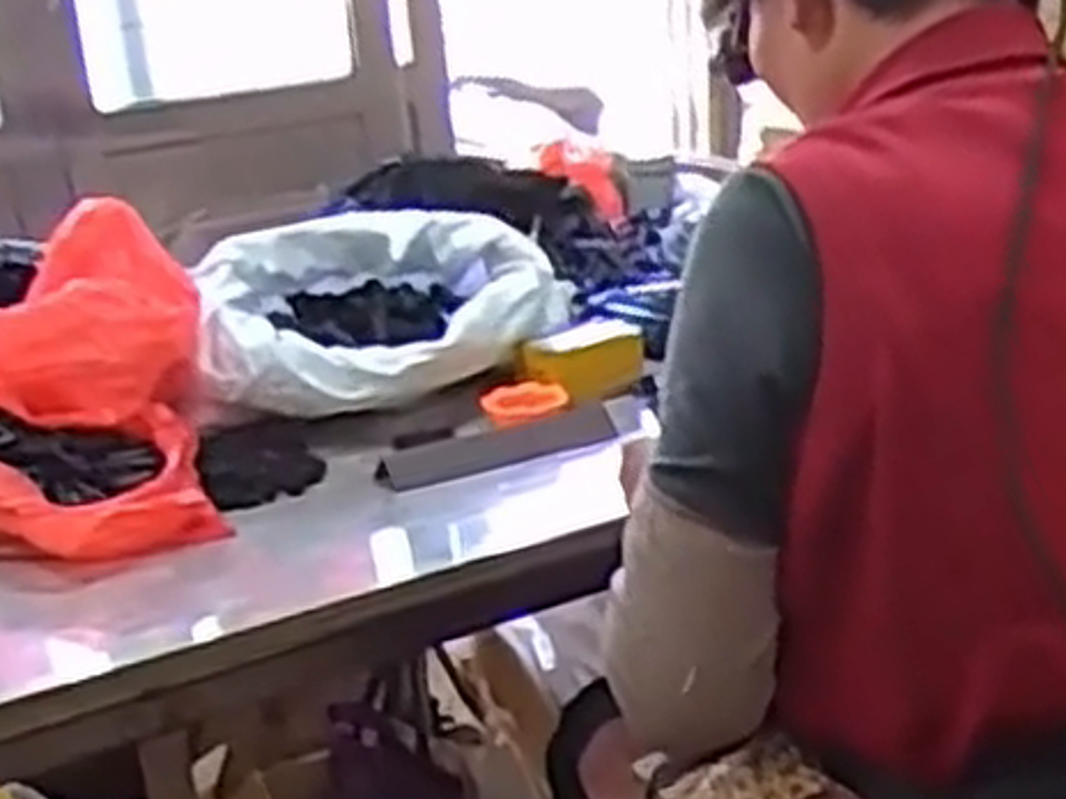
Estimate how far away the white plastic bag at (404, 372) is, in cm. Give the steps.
Endpoints: (201, 341), (571, 290)
Real size ≈ 36.8 cm
Apparent size = √((571 - 201)² + (341 - 290)²) = 373 px
Focal length ≈ 1640 px
Depth = focal length · real size / apparent size = 1640 · 36.8 / 373 = 161.8 cm
